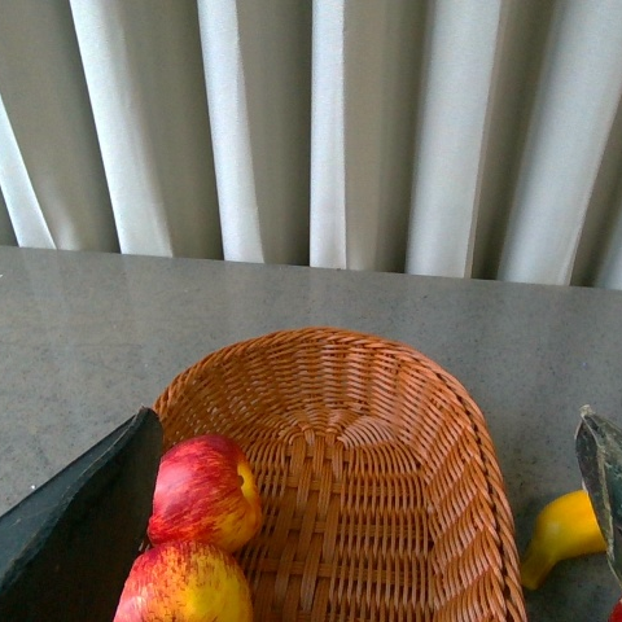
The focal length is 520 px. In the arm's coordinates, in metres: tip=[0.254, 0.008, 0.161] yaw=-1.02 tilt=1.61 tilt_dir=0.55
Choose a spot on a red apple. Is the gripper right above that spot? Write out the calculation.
Red apple: at (202, 494)
Spot straight below the gripper: below the image
Gap right in the image ~ -0.066 m
Gap up in the image ~ 0.122 m
Image right, in the arm's axes = (cos(yaw), sin(yaw)) = (cos(-1.02), sin(-1.02)) = (0.523, -0.852)
Image up, in the arm's axes = (-sin(yaw), cos(yaw)) = (0.852, 0.523)
Move = gap right * image right + gap up * image up = -0.066 * (0.523, -0.852) + 0.122 * (0.852, 0.523) = (0.069, 0.120) m
Goal = tip + move = (0.254, 0.008) + (0.069, 0.120) = (0.323, 0.128) m
Length of the move = sqrt(0.069**2 + 0.120**2) = 0.138 m
Lined up (within 0.02 m)? 0.138 >= 0.02, so no
